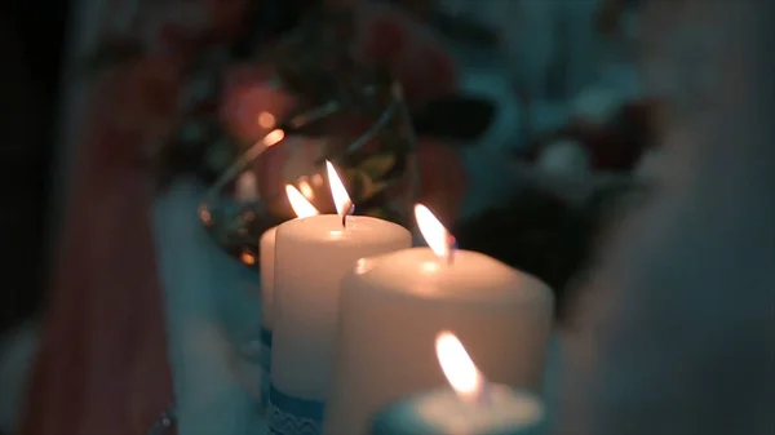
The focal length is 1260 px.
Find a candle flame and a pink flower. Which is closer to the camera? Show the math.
Candle flame: pixel (459, 367), depth ≈ 45.9 cm
Pink flower: pixel (252, 102), depth ≈ 93.6 cm
Depths: 45.9 < 93.6
Answer: candle flame
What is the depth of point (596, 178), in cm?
86.4
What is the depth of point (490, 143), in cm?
94.3
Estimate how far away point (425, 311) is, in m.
0.472
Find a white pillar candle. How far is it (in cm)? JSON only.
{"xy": [319, 291], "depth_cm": 55.2}
